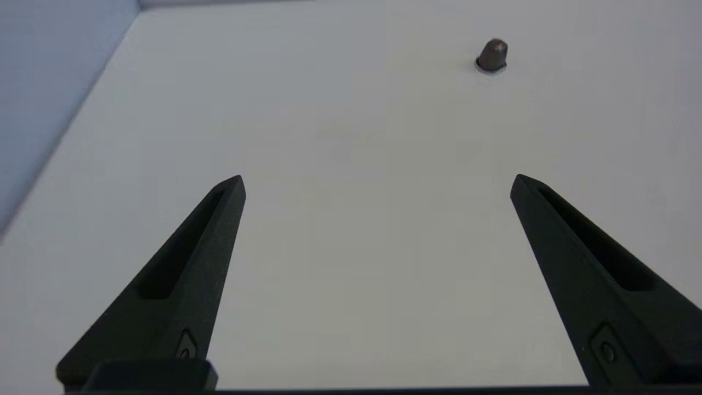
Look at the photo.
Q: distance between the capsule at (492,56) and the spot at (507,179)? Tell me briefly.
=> About 16.0 centimeters apart.
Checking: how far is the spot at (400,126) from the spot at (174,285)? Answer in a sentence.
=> That's roughly 31.7 centimeters.
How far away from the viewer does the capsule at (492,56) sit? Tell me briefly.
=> Around 39.6 centimeters.
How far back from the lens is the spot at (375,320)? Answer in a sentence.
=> I'd estimate 26.0 centimeters.
